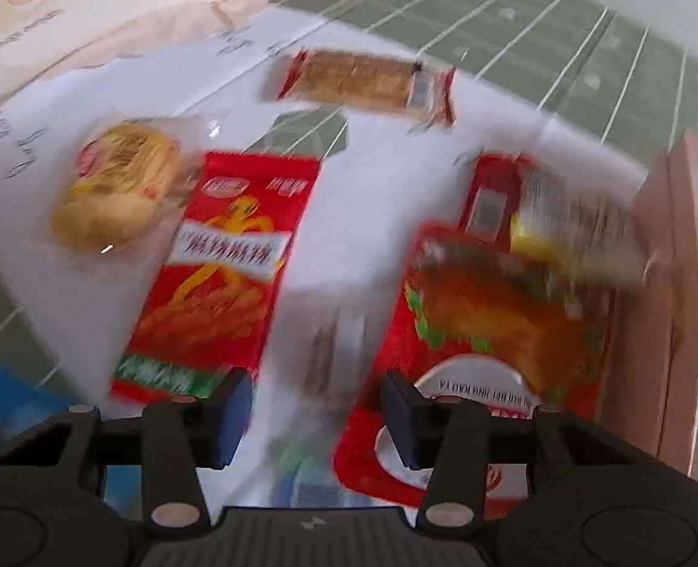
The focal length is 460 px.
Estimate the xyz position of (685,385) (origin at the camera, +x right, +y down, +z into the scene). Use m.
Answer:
(0.107, 0.033, 0.117)

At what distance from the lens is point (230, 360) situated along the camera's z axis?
17.9 cm

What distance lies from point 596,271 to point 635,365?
46 mm

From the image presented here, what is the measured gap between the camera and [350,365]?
0.187 m

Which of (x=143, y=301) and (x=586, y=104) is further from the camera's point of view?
(x=586, y=104)

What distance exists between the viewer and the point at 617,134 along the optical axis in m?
0.264

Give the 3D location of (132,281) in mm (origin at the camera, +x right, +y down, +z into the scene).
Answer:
(-103, 0, 205)

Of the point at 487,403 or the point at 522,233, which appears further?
the point at 522,233

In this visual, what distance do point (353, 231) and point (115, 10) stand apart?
0.273 metres

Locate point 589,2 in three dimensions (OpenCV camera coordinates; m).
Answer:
(0.262, -0.291, 0.378)

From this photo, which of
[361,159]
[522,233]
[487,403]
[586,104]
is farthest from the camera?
[586,104]

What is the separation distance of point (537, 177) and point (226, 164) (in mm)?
158

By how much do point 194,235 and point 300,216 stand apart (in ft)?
0.164

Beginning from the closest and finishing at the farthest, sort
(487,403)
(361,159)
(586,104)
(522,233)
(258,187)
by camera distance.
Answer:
(487,403)
(522,233)
(258,187)
(361,159)
(586,104)

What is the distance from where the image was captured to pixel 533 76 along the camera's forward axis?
0.961ft

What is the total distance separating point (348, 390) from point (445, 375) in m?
0.040

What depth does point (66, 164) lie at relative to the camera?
0.248 m

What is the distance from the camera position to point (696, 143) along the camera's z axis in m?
0.171

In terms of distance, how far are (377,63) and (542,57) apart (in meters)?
0.149

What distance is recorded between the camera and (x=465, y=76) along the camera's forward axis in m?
0.289

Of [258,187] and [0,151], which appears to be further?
[0,151]

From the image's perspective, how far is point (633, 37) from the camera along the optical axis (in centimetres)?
34.5

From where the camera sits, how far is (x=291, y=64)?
0.293 meters
